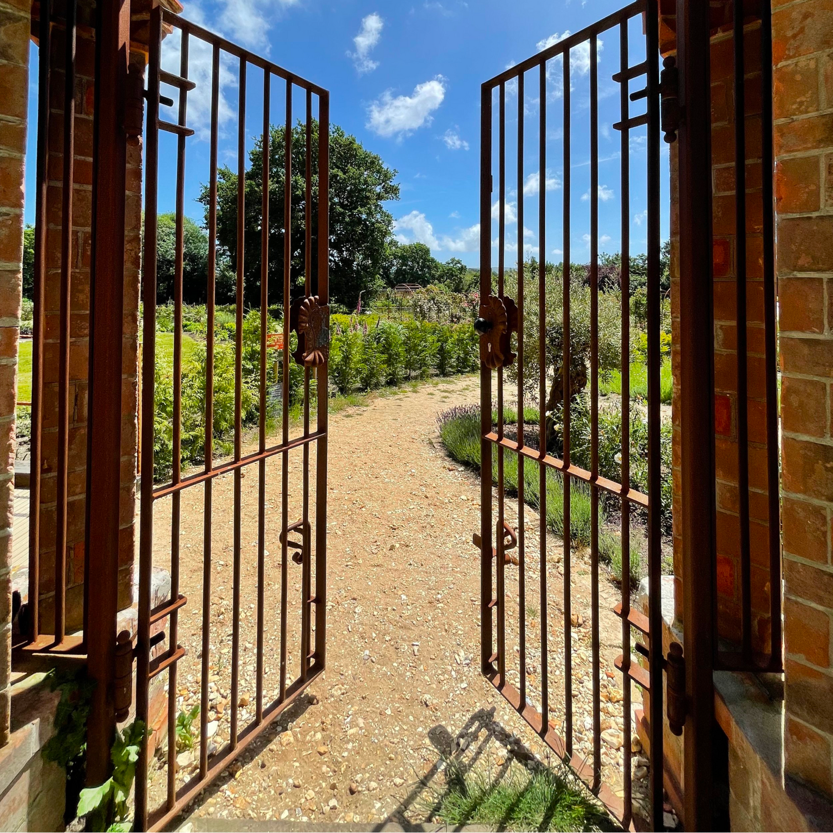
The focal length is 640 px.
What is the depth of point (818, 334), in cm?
101.6
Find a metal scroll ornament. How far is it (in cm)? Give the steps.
Position in the image: (496, 331)
Endpoints: (496, 369), (497, 297)
Size in pixels = sqrt((497 - 496)^2 + (369 - 297)^2) = 72 px
Actual size: about 20.4 cm
Depth = focal length * actual size / size in pixels = 640 * 20.4 / 72 = 181.3 cm
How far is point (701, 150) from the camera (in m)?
1.266
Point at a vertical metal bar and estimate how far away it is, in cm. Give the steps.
Position in the image: (625, 411)
Endpoints: (625, 20), (625, 824)
Size in pixels = 824 - 20 = 804 px
Actual size: about 185.2 cm
Depth = focal length * actual size / size in pixels = 640 * 185.2 / 804 = 147.4 cm
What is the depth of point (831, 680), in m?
1.018
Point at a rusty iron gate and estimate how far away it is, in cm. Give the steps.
Position in the image: (241, 462)
Endpoints: (171, 818), (241, 48)
Size in pixels = sqrt((241 - 171)^2 + (818 - 48)^2) = 773 px
Actual size: about 214.9 cm
Depth = focal length * actual size / size in pixels = 640 * 214.9 / 773 = 177.9 cm
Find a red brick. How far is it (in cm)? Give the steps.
Position in the image: (804, 406)
Endpoints: (792, 376), (812, 436)
Size in pixels = sqrt((812 - 792)^2 + (436 - 376)^2) = 63 px
Actual size: about 10.2 cm
Depth = focal length * actual size / size in pixels = 640 * 10.2 / 63 = 103.6 cm
